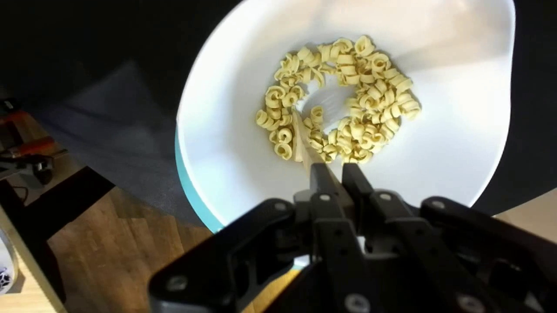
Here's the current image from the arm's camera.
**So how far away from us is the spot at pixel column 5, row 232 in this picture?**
The camera is 66.0cm from the spot at pixel column 5, row 232.

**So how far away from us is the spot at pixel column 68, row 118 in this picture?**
The camera is 53.0cm from the spot at pixel column 68, row 118.

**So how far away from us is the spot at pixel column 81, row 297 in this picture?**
The camera is 214.2cm from the spot at pixel column 81, row 297.

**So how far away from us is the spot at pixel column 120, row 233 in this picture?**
The camera is 182.9cm from the spot at pixel column 120, row 233.

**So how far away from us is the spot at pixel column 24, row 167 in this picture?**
The camera is 57.1cm from the spot at pixel column 24, row 167.

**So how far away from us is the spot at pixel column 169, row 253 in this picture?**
The camera is 183.4cm from the spot at pixel column 169, row 253.

